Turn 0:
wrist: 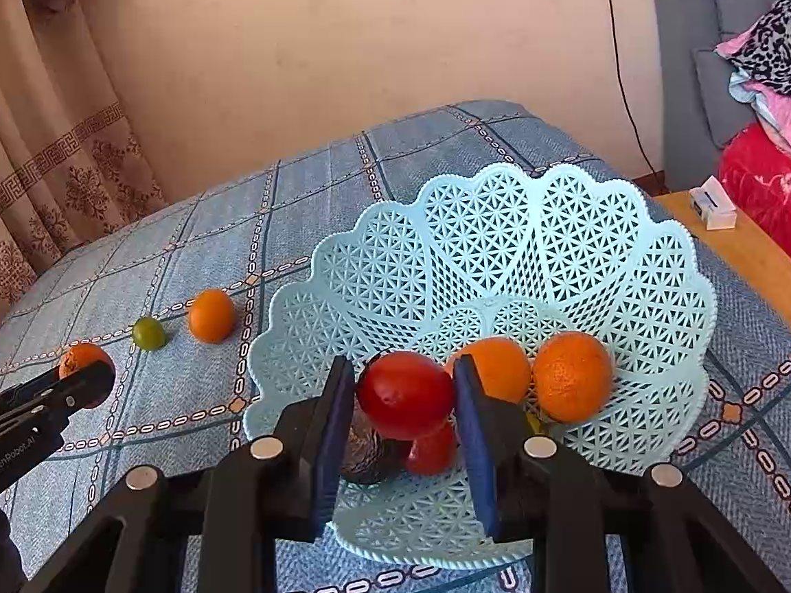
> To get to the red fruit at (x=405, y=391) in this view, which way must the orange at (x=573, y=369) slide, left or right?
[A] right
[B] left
B
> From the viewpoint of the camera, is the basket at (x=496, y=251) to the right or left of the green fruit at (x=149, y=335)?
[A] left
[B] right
B
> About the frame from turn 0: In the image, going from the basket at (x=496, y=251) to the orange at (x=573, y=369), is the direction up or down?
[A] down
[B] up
A
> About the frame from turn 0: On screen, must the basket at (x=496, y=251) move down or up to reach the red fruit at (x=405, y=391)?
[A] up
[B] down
B
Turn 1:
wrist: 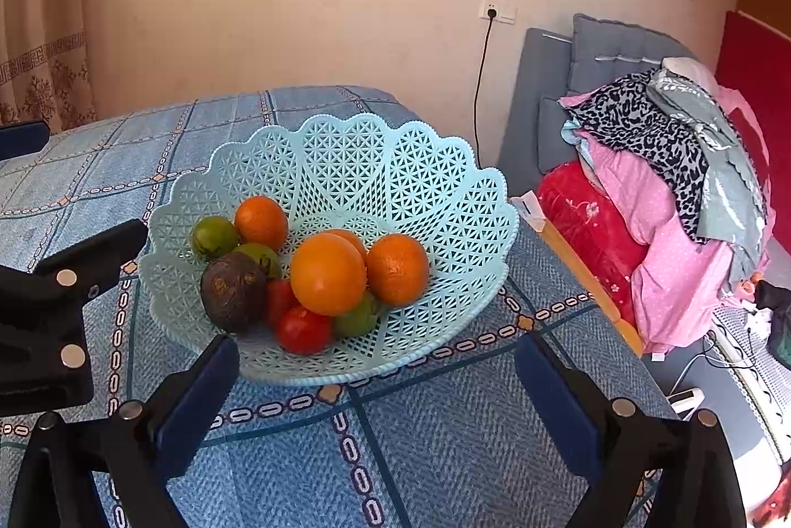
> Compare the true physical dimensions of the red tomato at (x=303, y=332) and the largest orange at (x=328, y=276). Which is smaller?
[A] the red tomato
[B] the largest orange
A
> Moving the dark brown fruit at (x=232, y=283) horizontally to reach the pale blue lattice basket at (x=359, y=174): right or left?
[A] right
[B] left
A
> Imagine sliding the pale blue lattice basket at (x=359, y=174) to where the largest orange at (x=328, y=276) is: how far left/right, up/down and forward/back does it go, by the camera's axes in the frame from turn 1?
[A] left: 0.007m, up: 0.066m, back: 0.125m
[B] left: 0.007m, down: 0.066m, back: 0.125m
B
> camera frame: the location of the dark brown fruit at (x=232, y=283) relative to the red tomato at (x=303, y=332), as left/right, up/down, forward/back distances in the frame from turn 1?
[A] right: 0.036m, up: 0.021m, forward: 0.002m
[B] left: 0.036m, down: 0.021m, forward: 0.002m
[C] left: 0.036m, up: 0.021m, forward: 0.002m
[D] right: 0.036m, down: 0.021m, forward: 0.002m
C
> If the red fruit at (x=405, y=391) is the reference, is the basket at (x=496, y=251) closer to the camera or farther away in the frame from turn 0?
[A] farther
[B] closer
A
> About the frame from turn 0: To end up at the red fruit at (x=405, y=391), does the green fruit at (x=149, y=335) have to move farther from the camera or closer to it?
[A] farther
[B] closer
B
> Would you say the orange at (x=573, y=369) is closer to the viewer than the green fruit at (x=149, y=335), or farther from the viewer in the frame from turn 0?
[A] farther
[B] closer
B
